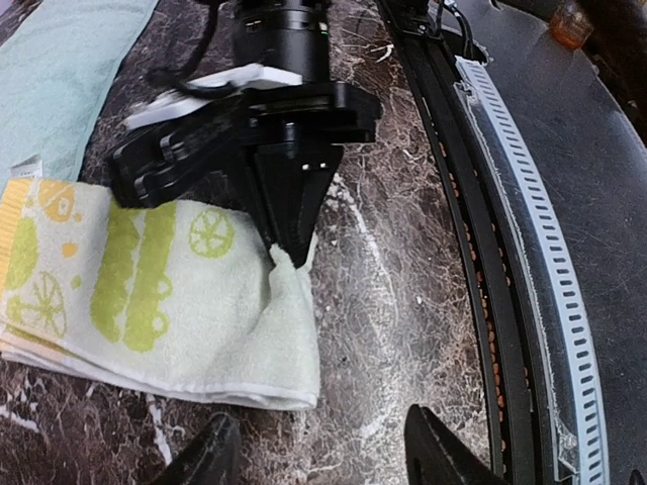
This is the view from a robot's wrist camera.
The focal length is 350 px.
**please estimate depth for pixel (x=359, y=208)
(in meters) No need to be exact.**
About 0.26m from the camera.

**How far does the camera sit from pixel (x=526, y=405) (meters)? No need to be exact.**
0.20m, roughly.

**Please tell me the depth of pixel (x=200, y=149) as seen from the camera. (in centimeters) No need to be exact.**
That's 11cm.

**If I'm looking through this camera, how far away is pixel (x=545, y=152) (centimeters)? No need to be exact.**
32cm or so.

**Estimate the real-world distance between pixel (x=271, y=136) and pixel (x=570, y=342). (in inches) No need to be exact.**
Estimated: 11in.

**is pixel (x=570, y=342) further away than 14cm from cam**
yes

